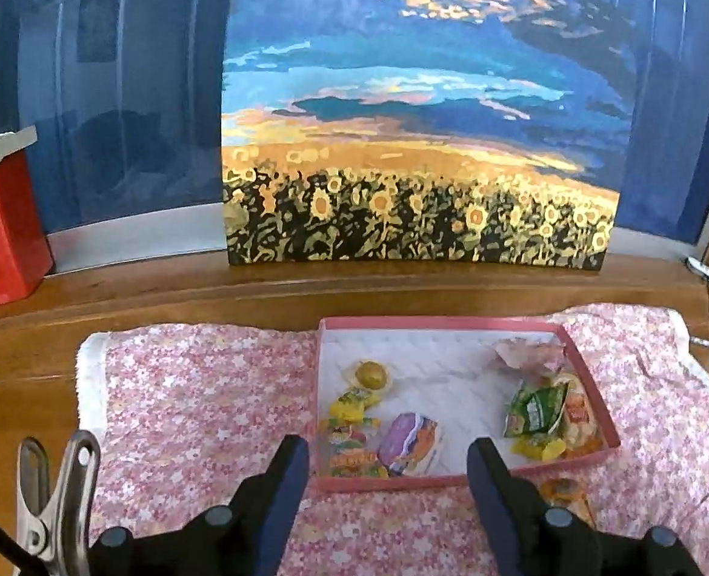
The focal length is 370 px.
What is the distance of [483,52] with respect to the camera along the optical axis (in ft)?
1.061

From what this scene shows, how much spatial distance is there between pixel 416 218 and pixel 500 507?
14.00 inches

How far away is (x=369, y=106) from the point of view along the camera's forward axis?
344 mm

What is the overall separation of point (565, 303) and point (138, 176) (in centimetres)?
62.0

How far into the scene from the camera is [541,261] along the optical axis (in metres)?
0.438

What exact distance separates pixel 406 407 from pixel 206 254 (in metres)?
0.294

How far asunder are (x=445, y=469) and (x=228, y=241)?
1.033 feet

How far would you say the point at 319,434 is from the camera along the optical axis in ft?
0.924

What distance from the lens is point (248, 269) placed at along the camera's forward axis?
39.4 centimetres

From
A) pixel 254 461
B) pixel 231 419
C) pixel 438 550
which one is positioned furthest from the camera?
pixel 231 419

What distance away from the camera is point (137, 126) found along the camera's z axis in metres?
0.438

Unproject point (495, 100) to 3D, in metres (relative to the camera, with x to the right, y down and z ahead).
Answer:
(0.147, -0.211, 0.349)

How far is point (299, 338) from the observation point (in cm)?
38.1

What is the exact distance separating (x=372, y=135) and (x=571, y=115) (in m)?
0.241

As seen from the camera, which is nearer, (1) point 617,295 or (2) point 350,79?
(2) point 350,79

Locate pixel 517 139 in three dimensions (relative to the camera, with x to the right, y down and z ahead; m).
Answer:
(0.178, -0.175, 0.369)

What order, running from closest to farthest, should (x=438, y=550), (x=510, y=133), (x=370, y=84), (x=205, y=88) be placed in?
(x=438, y=550) → (x=370, y=84) → (x=510, y=133) → (x=205, y=88)

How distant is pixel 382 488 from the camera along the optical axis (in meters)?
0.253

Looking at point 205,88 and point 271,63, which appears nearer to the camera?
point 271,63

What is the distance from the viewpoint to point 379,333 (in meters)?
0.387

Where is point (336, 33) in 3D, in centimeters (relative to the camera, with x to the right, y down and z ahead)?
(-2.4, -25.6, 30.6)

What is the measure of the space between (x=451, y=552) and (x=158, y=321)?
13.87 inches

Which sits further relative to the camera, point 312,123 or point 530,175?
point 530,175
